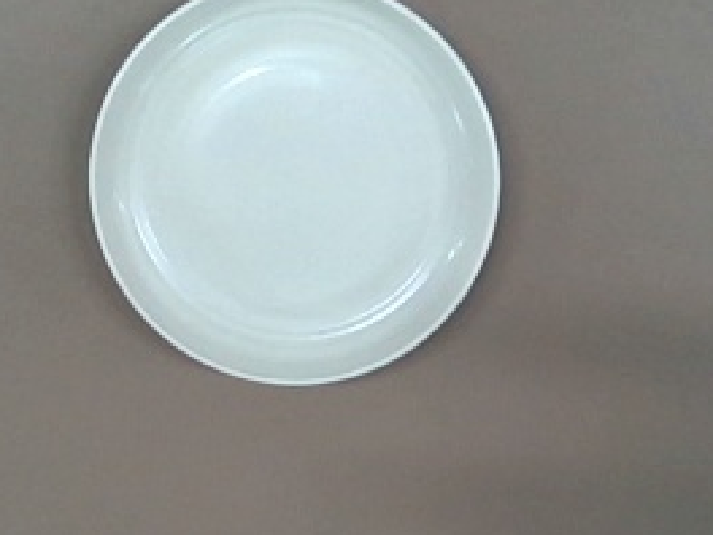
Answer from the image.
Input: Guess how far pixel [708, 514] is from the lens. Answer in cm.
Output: Approximately 57.6 cm.
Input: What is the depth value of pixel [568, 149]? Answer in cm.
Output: Approximately 53.3 cm.
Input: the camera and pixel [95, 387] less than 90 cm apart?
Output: Yes.
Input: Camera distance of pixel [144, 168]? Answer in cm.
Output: Approximately 51.9 cm.
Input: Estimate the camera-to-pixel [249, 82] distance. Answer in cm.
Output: Approximately 51.7 cm.
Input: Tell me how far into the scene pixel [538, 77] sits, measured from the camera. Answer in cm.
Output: Approximately 52.6 cm.
